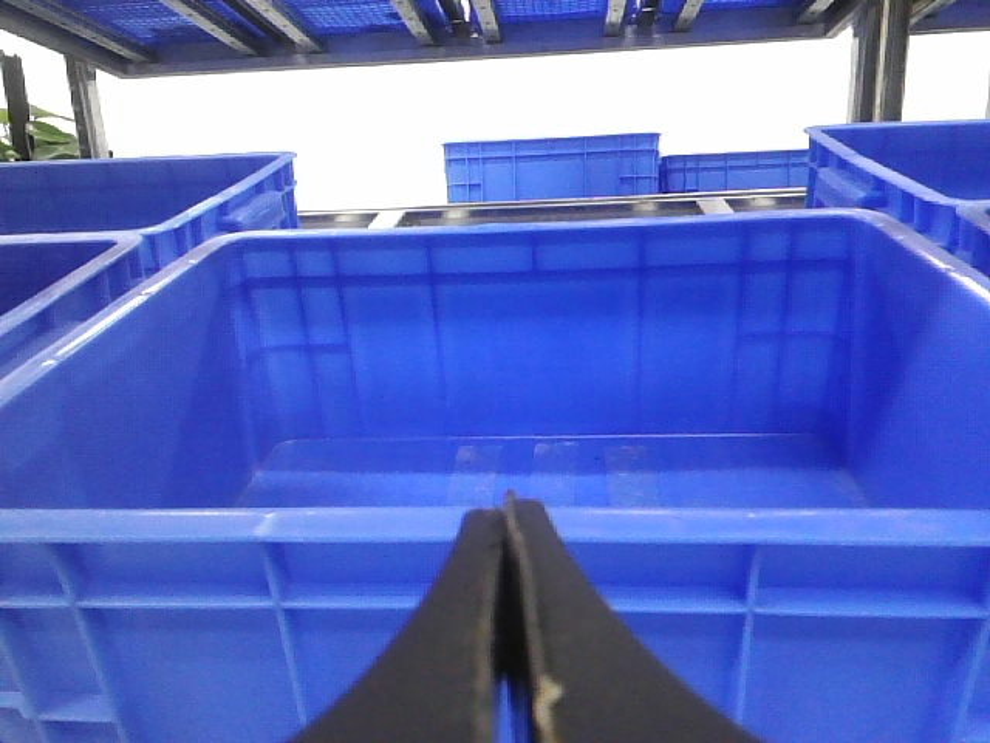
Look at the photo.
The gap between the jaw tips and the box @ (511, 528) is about 0.6 inches.
